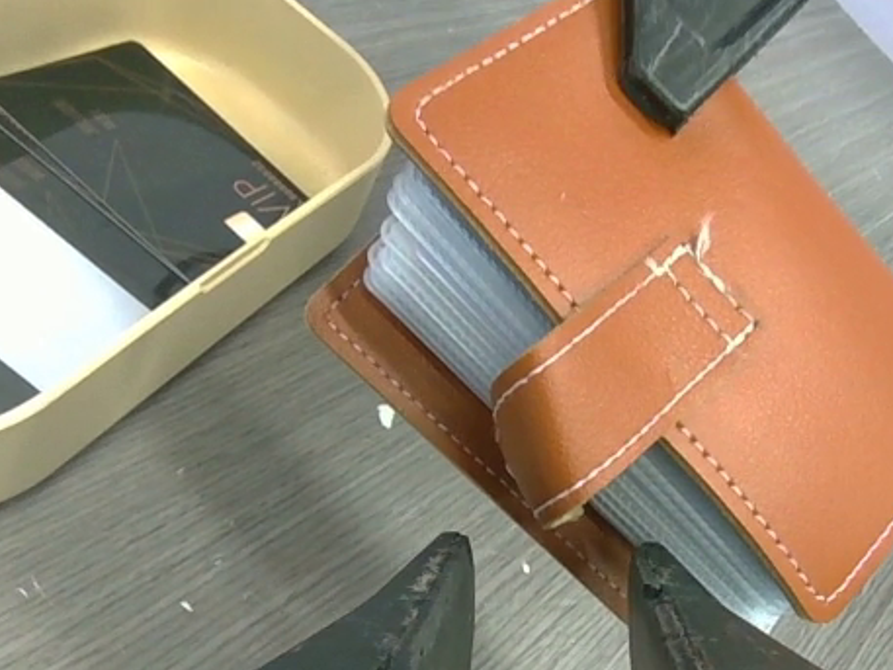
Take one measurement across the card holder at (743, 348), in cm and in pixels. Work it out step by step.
Real size ≈ 10.1 cm
Edge pixels: (402, 92), (888, 548)
Apparent size = sqrt((888 - 402)^2 + (548 - 92)^2) = 666 px
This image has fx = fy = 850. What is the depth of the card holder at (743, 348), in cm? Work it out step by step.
Distance from the camera = focal length * real size / apparent size = 850 * 10.1 / 666 = 12.9 cm
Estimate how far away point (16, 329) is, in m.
0.20
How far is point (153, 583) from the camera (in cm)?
20.3
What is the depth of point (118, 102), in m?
0.25
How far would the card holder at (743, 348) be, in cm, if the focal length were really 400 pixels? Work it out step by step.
Distance from the camera = focal length * real size / apparent size = 400 * 10.1 / 666 = 6.1 cm
